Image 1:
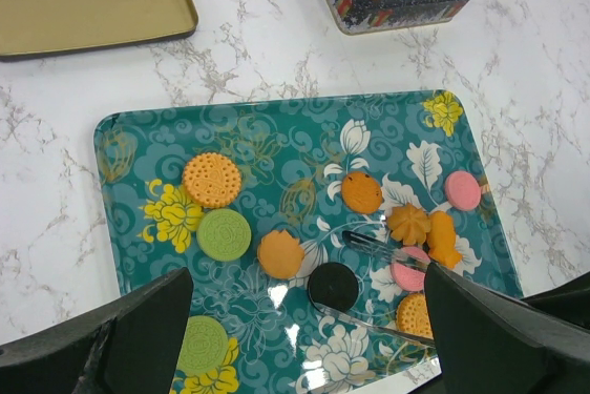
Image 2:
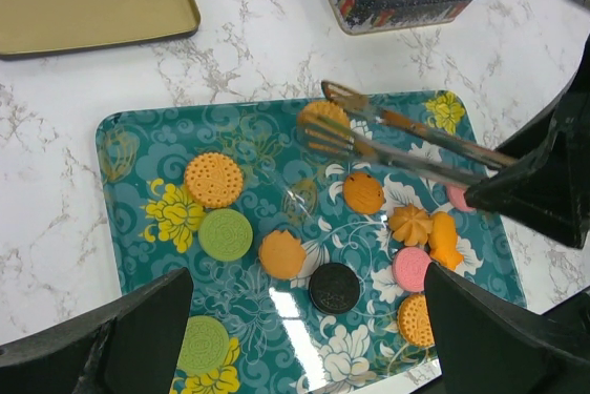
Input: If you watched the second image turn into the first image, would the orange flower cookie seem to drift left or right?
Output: Right
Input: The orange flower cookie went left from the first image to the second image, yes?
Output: Yes
